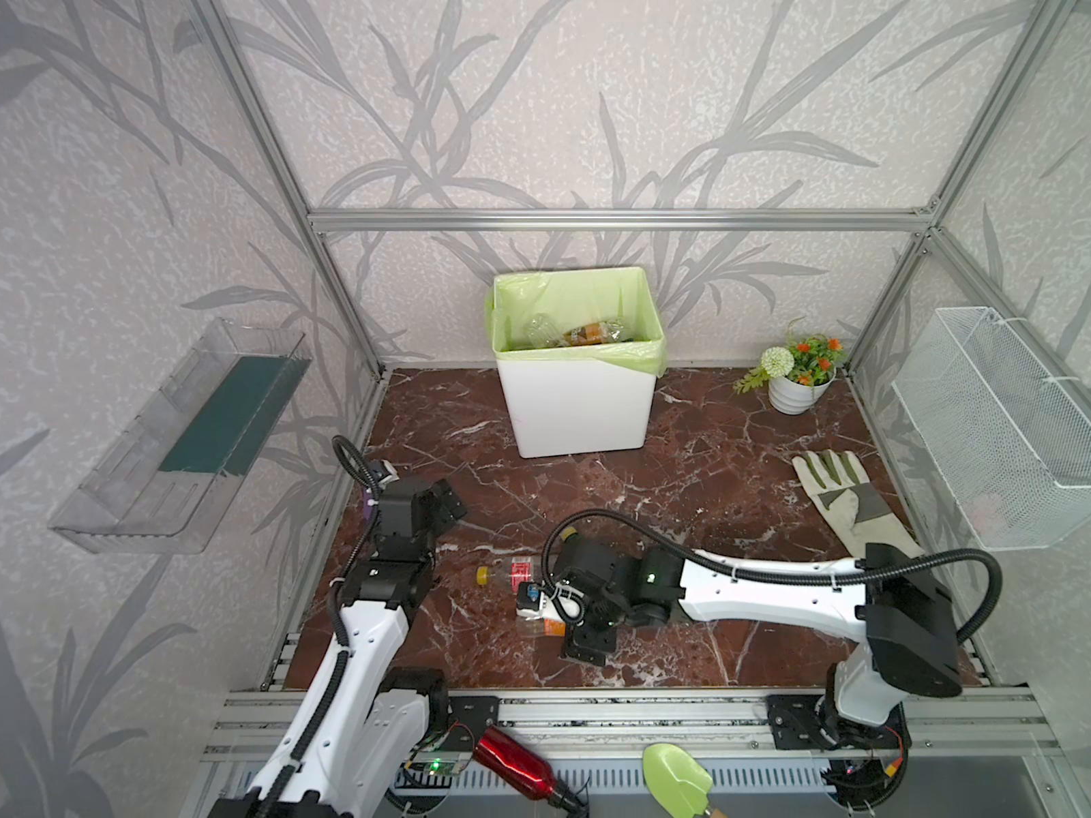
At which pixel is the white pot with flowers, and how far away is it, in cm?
(794, 374), 104.7 cm
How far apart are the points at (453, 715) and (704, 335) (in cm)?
93.1
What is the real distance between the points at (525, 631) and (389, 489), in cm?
35.7
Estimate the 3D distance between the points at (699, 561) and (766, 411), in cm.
69.6
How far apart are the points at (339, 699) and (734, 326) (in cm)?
105.4
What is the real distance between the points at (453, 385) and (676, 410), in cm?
53.6
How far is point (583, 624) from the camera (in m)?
0.67
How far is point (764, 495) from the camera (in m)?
1.02
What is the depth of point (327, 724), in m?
0.44
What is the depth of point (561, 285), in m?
0.97
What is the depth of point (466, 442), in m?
1.09
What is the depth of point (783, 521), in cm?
97.5
